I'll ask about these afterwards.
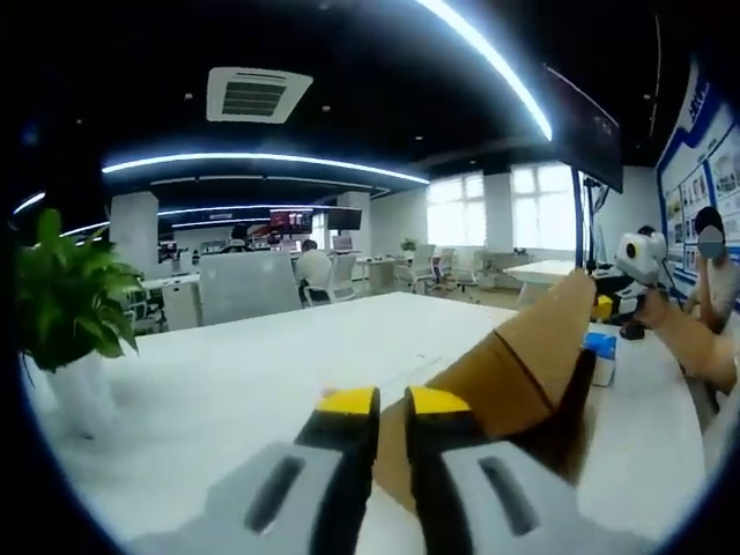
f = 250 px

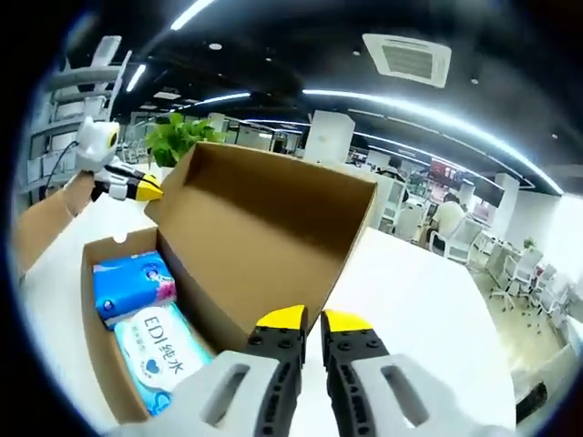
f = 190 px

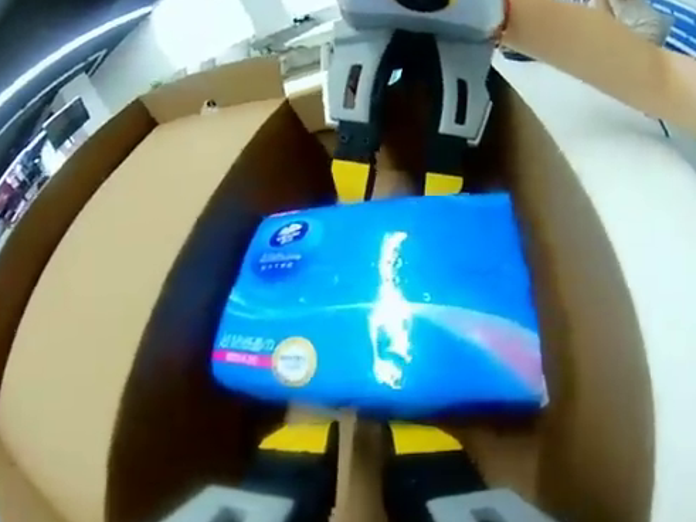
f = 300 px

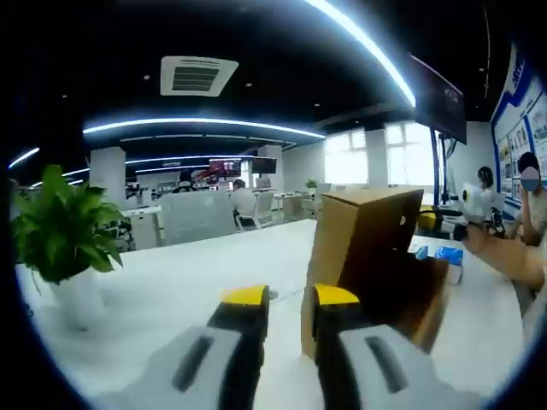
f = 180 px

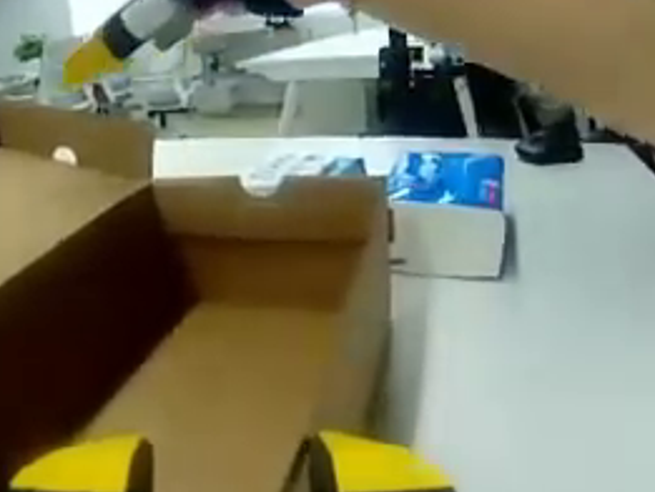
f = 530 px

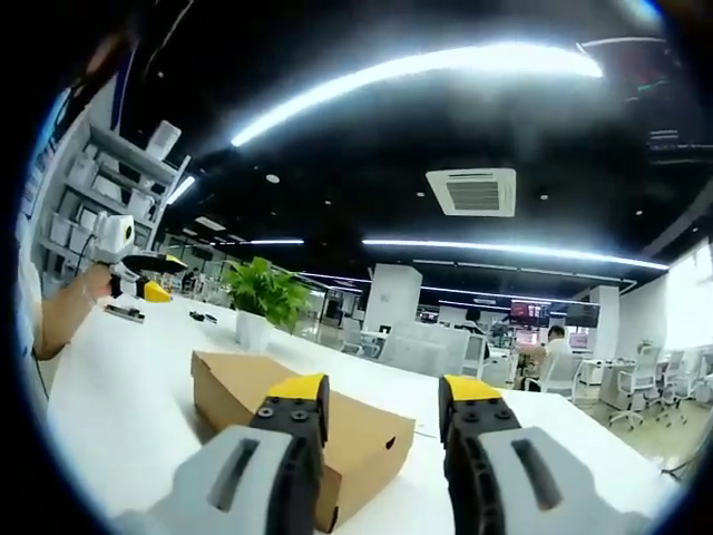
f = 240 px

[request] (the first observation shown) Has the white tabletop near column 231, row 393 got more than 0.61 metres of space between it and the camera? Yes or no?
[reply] No
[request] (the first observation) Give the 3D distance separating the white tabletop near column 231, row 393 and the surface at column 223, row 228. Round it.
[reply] 5.6 metres
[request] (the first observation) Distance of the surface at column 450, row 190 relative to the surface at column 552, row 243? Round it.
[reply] ~2.5 metres
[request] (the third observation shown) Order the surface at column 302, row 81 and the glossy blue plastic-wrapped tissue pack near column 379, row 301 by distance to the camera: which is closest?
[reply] the glossy blue plastic-wrapped tissue pack near column 379, row 301
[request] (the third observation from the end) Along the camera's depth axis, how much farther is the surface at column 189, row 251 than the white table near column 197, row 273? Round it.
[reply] My estimate is 0.2 metres.
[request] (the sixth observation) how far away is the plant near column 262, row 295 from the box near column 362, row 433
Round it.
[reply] That's roughly 0.7 metres.
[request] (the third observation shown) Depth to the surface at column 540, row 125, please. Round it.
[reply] 0.1 metres or so.
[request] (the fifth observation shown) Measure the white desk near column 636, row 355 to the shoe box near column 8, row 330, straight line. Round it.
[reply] ~0.3 metres
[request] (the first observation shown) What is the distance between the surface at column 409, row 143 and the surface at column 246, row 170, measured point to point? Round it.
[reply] About 3.1 metres apart.
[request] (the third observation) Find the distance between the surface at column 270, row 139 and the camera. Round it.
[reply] Depth: 0.2 metres.
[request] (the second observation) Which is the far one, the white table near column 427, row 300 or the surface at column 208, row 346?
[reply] The more distant is the white table near column 427, row 300.
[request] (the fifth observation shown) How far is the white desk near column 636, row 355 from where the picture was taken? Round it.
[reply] Around 0.3 metres.
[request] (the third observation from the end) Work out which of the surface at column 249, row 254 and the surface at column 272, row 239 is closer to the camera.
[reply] The surface at column 249, row 254 is nearer.
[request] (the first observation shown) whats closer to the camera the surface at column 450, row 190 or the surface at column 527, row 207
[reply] It looks like the surface at column 527, row 207 is nearer.
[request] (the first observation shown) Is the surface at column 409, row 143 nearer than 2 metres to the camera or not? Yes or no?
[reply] No
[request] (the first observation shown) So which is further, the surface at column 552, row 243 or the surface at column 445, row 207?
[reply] The surface at column 445, row 207 is the more distant one.
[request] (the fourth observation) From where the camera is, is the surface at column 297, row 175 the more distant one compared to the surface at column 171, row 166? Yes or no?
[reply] Yes
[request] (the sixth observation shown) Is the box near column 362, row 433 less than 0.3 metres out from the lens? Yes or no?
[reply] Yes
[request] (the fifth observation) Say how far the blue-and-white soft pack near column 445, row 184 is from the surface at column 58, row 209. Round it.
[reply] Around 0.3 metres.
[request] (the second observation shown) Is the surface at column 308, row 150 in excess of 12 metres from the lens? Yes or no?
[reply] No
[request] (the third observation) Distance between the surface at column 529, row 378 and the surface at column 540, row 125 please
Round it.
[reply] Estimated: 0.1 metres.
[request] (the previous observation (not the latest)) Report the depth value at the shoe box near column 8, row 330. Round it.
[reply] Depth: 0.2 metres.
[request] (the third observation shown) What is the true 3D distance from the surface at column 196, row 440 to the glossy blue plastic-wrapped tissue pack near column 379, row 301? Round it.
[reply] 0.1 metres
